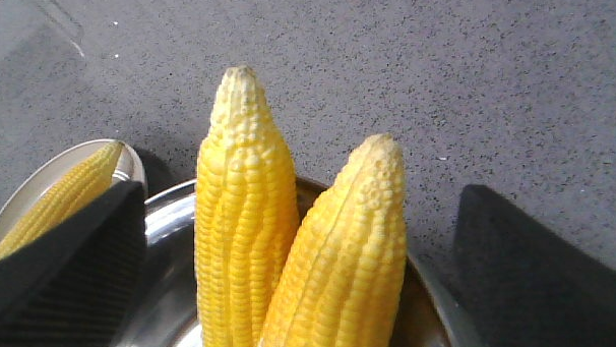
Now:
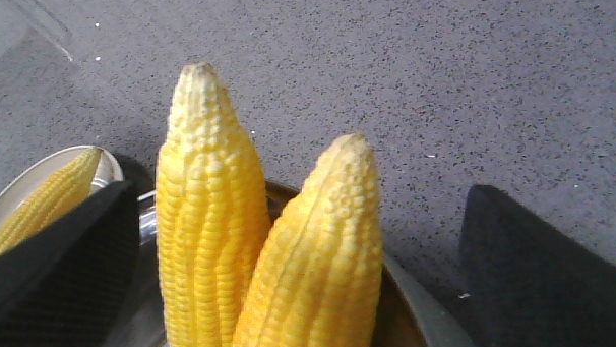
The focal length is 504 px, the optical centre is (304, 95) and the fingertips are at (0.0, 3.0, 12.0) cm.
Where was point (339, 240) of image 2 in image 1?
[369, 229]
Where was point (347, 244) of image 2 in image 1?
[376, 233]
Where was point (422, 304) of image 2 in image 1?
[440, 293]
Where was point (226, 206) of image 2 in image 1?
[261, 196]
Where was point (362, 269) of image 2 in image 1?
[389, 256]
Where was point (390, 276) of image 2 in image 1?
[412, 265]
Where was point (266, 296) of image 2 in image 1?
[301, 279]
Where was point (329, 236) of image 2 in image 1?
[360, 225]
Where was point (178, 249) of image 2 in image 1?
[216, 235]
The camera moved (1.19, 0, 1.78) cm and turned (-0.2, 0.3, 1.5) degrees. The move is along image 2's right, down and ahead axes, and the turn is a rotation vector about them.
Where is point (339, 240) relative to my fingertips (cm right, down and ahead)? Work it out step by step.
Same point in image 1: (369, 229)
Lens distortion: small
Without the rotation = (369, 229) rotated by (0.2, -0.3, -1.5) degrees = (370, 225)
Disparity in x = 370 - 339 = 31 px
Pixels from centre = 370 - 304 = 66 px
Depth = (focal length × move right - pixels from centre × move ahead) / disparity = (504 × 1.19 - 66 × 1.78) / 31 = (599.76 - 117.48) / 31 = 482.28 / 31 = 15.6 cm
Right of the camera = (x - centre x) × depth / focal length = (339 - 304) × 15.6 / 504 = 1.1 cm
Down from the camera = (y - centre y) × depth / focal length = (240 - 95) × 15.6 / 504 = 4.5 cm
Offset = (right, down, depth) - fingertips = (1.1, 4.5, 15.6) - (0.0, 3.0, 12.0) = (1.1, 1.5, 3.6) cm
Would the fingertips close on that exact spot? no
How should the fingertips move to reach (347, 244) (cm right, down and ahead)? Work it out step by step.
Same point in image 1: (376, 233)
Lens distortion: small
Without the rotation = (376, 233) rotated by (0.2, -0.3, -1.5) degrees = (377, 229)
Disparity in x = 377 - 347 = 30 px
Pixels from centre = 377 - 304 = 73 px
Depth = (focal length × move right - pixels from centre × move ahead) / disparity = (504 × 1.19 - 73 × 1.78) / 30 = (599.76 - 129.94) / 30 = 469.82 / 30 = 15.7 cm
Right of the camera = (x - centre x) × depth / focal length = (347 - 304) × 15.7 / 504 = 1.3 cm
Down from the camera = (y - centre y) × depth / focal length = (244 - 95) × 15.7 / 504 = 4.6 cm
Offset = (right, down, depth) - fingertips = (1.3, 4.6, 15.7) - (0.0, 3.0, 12.0) = (1.3, 1.6, 3.7) cm
Would the fingertips close on that exact spot? no
